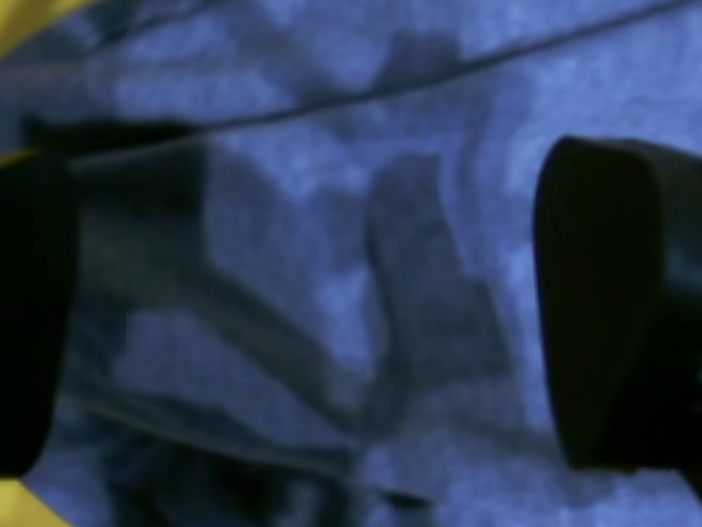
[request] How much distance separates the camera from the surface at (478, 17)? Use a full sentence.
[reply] The camera is separated from the surface at (478, 17) by 6.8 in.
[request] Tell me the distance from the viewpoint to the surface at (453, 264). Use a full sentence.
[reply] The range from the camera to the surface at (453, 264) is 6.5 in.
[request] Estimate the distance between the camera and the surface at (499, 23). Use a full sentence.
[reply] The z-distance from the camera to the surface at (499, 23) is 6.8 in.
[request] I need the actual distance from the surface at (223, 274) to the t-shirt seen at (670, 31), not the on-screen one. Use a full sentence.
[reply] The surface at (223, 274) and the t-shirt seen at (670, 31) are 4.7 in apart.
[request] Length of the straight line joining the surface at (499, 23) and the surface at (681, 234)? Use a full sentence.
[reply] The Euclidean distance from the surface at (499, 23) to the surface at (681, 234) measures 4.5 in.
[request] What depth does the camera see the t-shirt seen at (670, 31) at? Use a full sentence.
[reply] From where the picture was taken, the t-shirt seen at (670, 31) is about 7.0 in away.
